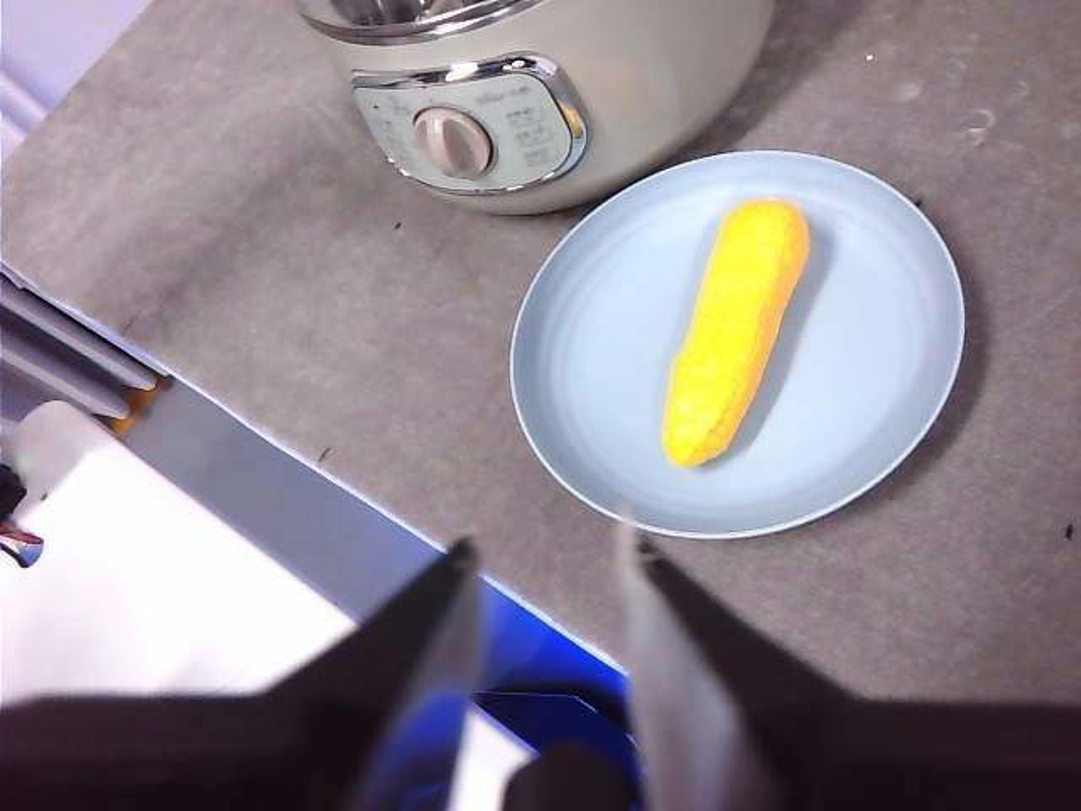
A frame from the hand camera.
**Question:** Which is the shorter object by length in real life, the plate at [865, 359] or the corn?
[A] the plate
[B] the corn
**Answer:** B

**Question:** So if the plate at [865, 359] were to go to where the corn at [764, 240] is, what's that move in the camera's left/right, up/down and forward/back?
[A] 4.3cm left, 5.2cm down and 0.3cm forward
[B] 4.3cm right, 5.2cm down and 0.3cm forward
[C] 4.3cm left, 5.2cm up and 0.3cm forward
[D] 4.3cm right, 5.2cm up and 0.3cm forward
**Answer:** C

